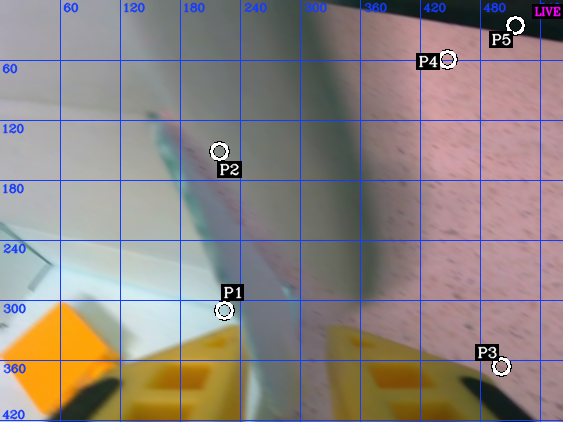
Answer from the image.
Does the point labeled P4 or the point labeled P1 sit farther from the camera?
The point labeled P4 is further.
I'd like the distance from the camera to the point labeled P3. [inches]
6.9 inches.
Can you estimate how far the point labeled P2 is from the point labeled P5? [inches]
Around 15.0 inches.
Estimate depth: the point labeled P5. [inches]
It's roughly 15.4 inches from the lens.
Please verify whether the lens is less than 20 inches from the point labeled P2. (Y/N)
Y.
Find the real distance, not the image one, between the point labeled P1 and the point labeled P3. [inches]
The distance is about 5.8 inches.
